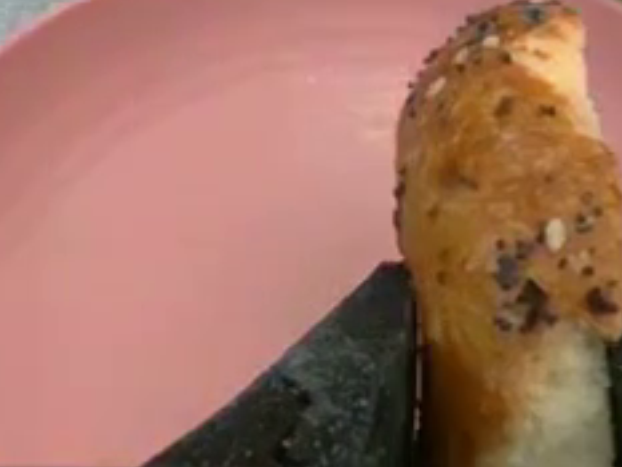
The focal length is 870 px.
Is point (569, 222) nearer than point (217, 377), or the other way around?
point (569, 222)

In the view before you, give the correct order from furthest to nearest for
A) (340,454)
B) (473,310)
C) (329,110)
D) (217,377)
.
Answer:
(329,110)
(217,377)
(473,310)
(340,454)

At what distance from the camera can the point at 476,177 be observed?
8.6cm

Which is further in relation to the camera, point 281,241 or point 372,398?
point 281,241

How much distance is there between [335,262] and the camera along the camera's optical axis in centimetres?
17.6

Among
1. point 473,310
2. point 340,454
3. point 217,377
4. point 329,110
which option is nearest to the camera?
point 340,454

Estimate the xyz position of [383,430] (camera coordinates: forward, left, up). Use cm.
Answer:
(7.1, -0.6, -1.6)

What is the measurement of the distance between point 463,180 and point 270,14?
0.120 metres

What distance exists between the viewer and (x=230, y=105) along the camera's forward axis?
0.191 m

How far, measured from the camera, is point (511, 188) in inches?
3.28

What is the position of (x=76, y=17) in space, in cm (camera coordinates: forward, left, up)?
(18.7, 5.0, 4.7)

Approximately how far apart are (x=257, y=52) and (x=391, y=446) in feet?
0.450

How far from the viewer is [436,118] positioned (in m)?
0.098

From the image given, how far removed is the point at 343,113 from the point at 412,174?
9.4 cm

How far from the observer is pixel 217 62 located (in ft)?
0.641

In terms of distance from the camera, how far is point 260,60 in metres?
0.196

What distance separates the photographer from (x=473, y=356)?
0.081m

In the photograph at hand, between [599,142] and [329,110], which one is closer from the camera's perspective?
[599,142]

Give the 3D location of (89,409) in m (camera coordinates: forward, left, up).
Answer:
(0.167, 0.040, -0.032)

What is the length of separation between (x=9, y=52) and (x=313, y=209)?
0.071 meters

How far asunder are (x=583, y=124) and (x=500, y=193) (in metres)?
0.014

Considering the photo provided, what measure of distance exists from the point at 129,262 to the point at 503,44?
0.102m

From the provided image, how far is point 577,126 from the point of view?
0.088 metres
